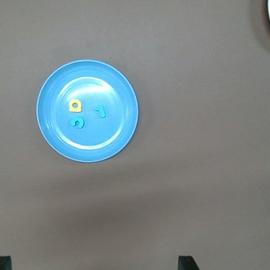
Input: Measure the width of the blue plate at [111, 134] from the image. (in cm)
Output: 19.8
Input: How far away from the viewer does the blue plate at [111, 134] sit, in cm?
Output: 57.2
